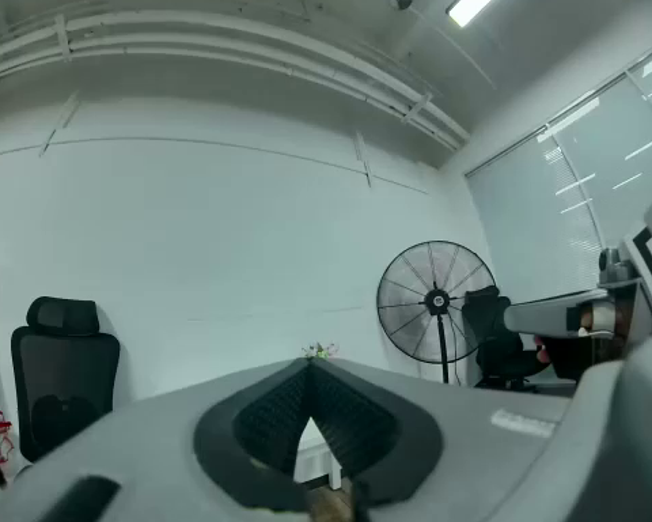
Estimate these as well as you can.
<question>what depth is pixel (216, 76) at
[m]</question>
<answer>Around 1.272 m.</answer>
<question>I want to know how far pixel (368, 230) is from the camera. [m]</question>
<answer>Pixel (368, 230) sits about 1.513 m away.</answer>
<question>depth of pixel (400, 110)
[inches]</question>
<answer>64.3 in.</answer>
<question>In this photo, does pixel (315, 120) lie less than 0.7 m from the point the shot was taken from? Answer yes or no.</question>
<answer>no</answer>
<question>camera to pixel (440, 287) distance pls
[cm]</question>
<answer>127.8 cm or so.</answer>
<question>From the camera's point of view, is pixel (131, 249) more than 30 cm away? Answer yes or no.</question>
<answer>yes</answer>
